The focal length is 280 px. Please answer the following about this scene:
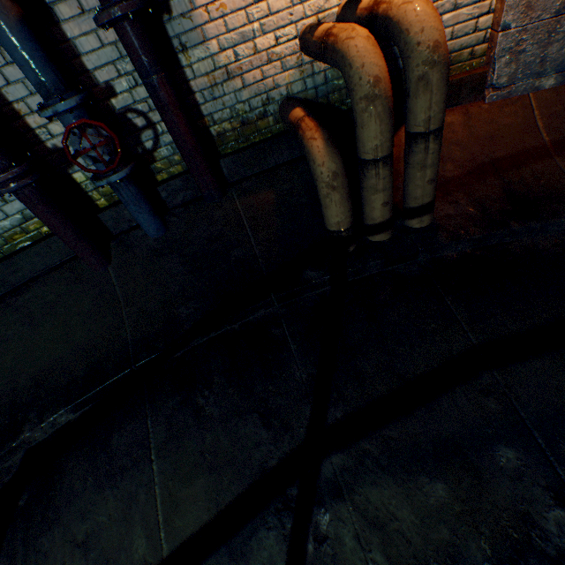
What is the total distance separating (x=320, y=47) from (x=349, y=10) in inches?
19.8

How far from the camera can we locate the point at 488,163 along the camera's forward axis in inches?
91.8

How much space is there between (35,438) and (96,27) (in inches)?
113

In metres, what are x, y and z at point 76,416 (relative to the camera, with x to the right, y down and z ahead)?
(-1.46, 0.95, 2.00)

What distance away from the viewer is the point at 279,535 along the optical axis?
1.26 meters

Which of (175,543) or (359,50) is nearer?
(175,543)

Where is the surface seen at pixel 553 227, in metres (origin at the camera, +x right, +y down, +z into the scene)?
(1.82, -0.37, 1.90)

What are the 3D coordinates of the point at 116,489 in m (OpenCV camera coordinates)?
(-0.93, 1.16, 1.59)

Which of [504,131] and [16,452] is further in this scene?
[504,131]

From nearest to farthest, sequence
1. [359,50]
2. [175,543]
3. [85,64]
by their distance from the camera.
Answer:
[175,543]
[359,50]
[85,64]

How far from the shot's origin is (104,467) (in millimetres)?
1691

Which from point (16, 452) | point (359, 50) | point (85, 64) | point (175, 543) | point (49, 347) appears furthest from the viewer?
point (49, 347)

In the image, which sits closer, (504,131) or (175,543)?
(175,543)

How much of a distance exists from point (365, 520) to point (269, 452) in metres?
0.53

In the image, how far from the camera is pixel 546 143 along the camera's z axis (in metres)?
2.26

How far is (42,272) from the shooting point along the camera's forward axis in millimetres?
2627

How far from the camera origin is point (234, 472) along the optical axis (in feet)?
4.86

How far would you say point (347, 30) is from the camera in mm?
1556

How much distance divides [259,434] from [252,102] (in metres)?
2.63

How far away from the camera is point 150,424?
180 cm

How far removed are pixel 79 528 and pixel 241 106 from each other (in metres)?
3.14

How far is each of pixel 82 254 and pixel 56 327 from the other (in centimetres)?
65

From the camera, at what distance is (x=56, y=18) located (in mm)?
1896
